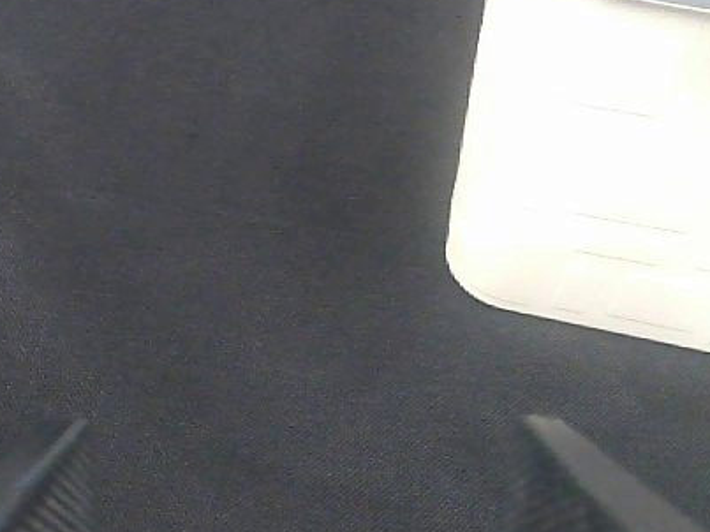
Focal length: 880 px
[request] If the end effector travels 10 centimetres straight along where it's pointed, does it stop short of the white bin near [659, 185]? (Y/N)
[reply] Y.
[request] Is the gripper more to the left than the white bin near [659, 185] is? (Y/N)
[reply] Y.
